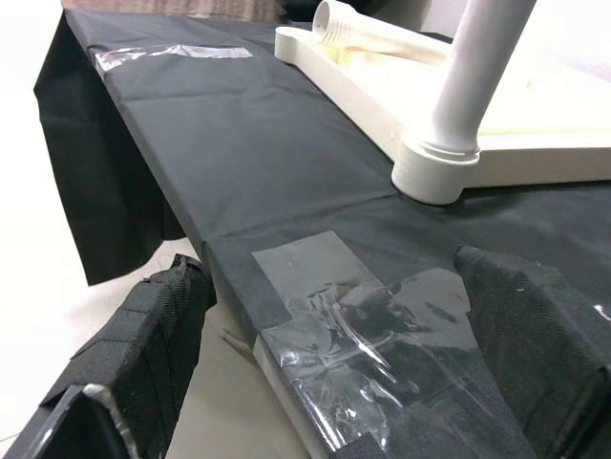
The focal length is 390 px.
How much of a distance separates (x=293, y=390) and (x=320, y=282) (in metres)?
0.056

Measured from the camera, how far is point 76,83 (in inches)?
22.06

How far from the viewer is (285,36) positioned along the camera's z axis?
1.475ft

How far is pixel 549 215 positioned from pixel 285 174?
19.4 centimetres

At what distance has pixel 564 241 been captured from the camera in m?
0.256

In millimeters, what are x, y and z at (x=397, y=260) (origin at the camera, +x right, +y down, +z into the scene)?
(49, 17, 213)

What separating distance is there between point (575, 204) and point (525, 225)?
0.241 ft

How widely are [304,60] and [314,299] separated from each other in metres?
0.336

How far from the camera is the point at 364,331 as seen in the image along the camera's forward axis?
0.172 m

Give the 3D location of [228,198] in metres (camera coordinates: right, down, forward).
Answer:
(-0.048, -0.019, 0.233)

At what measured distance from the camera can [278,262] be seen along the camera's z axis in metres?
0.198

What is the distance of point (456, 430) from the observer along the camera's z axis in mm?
142

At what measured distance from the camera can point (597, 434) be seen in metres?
0.061

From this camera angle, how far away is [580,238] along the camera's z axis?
26.2 centimetres

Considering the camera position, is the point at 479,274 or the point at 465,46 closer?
the point at 479,274

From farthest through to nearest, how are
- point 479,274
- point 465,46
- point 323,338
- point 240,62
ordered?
1. point 240,62
2. point 465,46
3. point 323,338
4. point 479,274

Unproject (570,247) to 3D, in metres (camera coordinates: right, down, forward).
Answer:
(0.172, 0.011, 0.251)

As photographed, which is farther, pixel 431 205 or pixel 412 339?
pixel 431 205

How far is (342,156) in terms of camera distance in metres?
0.299

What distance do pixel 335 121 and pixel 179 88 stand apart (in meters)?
0.145

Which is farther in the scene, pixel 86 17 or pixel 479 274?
pixel 86 17

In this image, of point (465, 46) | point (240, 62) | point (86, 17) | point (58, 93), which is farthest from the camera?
point (58, 93)

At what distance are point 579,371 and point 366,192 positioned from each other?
0.207m
